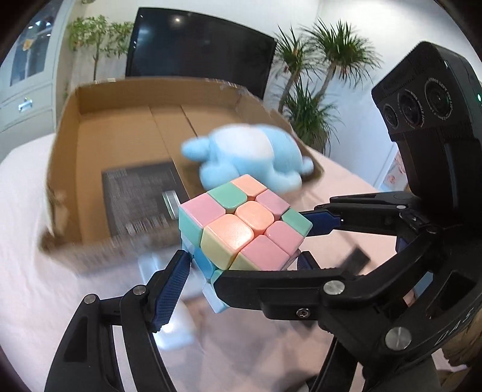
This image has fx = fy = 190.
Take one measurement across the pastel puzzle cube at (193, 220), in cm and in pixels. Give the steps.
True span ~ 3.0 cm
Endpoints: (182, 234), (212, 198)
Span in the image = sqrt((212 - 182)**2 + (234 - 198)**2) = 47 px
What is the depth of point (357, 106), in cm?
140.9
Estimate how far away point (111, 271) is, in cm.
16.6
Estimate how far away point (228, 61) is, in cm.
110.9
